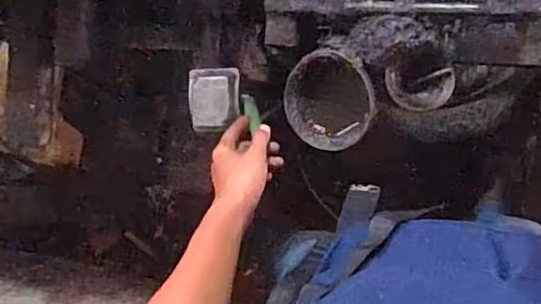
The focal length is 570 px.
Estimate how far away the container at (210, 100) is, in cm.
78.7
